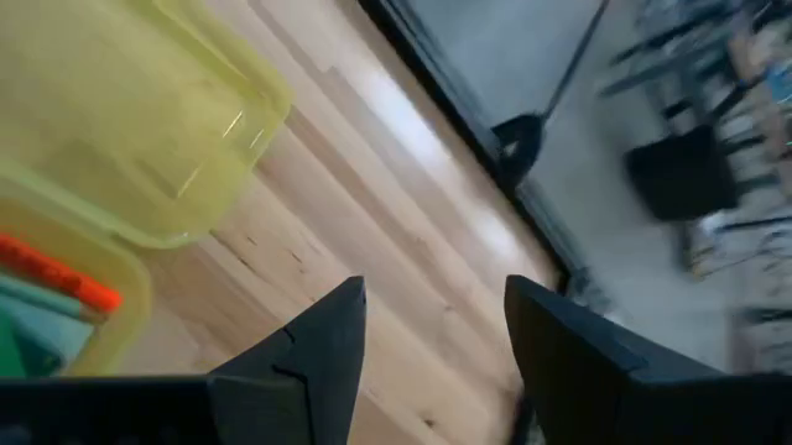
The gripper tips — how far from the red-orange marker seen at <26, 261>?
0.187 meters
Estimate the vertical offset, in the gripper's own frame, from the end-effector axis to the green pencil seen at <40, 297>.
0.035 meters down
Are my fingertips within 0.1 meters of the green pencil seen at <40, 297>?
nope
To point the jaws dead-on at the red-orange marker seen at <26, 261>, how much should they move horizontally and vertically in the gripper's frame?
0.176 meters left, then 0.021 meters down
